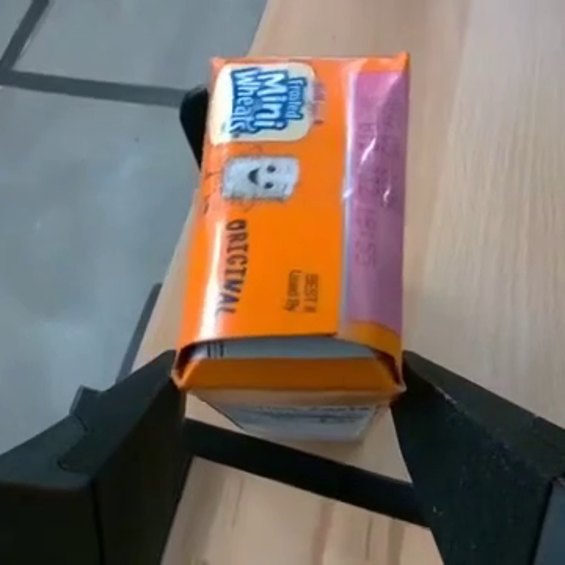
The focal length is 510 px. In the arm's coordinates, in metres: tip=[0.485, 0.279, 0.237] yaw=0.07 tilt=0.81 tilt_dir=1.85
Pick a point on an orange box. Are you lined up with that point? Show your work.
Orange box: pixel (287, 361)
Where the gripper would land, going straight down: (295, 375)
Gap right in the image ≈ 0.003 m
Gap up in the image ≈ -0.006 m (measured parallel to the ground, though from here the point appears above the landing spot)
Image right, in the arm's axes = (cos(yaw), sin(yaw)) = (cos(0.07), sin(0.07)) = (0.998, 0.070)
Image up, in the arm's axes = (-sin(yaw), cos(yaw)) = (-0.070, 0.998)
Move = gap right × image right + gap up × image up = 0.003 × (0.998, 0.070) + (-0.006) × (-0.070, 0.998) = (0.003, -0.006) m
Goal = tip + move = (0.485, 0.279) + (0.003, -0.006) = (0.488, 0.273) m
Length of the move = √(0.003² + (-0.006)²) = 0.007 m
Lined up (within 0.02 m)? 0.007 < 0.02, so yes
